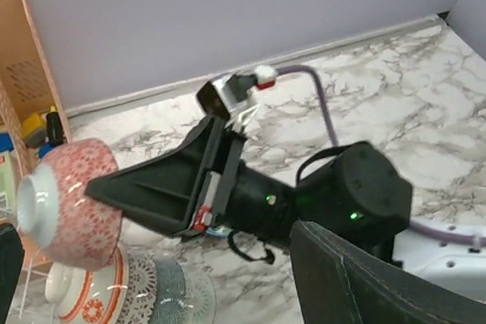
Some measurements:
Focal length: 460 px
Question: What is the distance that the fingertips are from the red patterned bowl located at (73, 206) in centimetres?
Answer: around 21.9 centimetres

Question: fingers to the teal bowl located at (179, 305) how far
Measure in centimetres.
Answer: around 38.3 centimetres

Question: How far past the fingertips, in the pointing direction, is the grey-patterned bowl located at (138, 298) in centimetres?
Answer: around 13.1 centimetres

